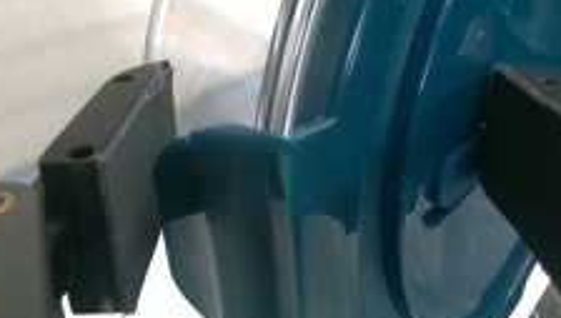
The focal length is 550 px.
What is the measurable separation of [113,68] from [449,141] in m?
0.288

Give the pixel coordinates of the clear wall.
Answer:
[234, 3]

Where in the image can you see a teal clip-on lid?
(447, 66)

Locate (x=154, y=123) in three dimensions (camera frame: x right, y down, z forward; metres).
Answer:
(-0.022, -0.006, 0.094)

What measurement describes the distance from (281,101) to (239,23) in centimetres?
2.9

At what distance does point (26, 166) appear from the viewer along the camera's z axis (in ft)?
0.980

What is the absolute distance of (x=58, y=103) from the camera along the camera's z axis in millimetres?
320

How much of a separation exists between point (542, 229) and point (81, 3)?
33.7cm

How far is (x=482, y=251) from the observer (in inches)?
5.83

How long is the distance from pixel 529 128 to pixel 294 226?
1.89 inches

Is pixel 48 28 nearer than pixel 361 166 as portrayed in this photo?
No

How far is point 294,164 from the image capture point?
0.075 m

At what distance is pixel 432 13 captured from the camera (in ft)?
0.286

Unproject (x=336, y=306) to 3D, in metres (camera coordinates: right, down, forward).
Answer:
(0.009, 0.024, 0.090)

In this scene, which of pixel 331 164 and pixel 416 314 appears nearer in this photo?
pixel 331 164

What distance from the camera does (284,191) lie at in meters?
0.076

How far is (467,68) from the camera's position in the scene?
0.325 feet

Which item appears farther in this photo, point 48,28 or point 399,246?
point 48,28

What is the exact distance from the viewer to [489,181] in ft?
0.371
